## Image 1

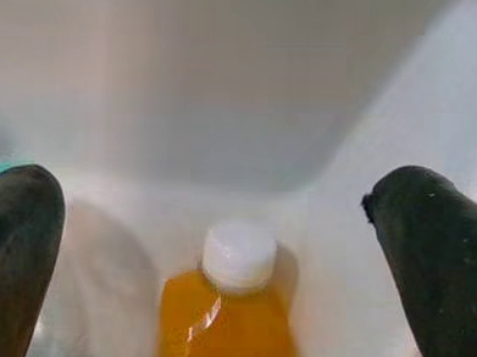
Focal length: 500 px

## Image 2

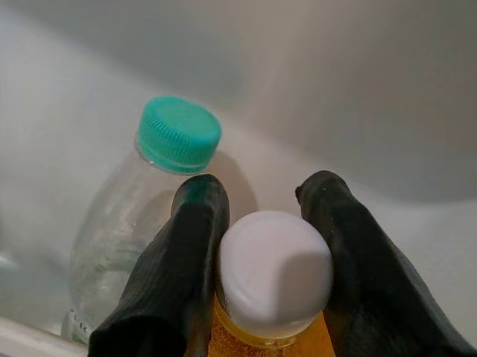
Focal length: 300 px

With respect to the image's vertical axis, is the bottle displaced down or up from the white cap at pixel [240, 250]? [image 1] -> down
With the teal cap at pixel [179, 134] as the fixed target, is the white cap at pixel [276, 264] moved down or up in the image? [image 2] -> up
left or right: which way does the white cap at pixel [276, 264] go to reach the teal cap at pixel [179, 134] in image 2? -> left
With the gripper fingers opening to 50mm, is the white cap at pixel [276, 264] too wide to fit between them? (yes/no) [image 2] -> no
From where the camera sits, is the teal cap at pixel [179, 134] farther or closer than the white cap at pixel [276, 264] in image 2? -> farther
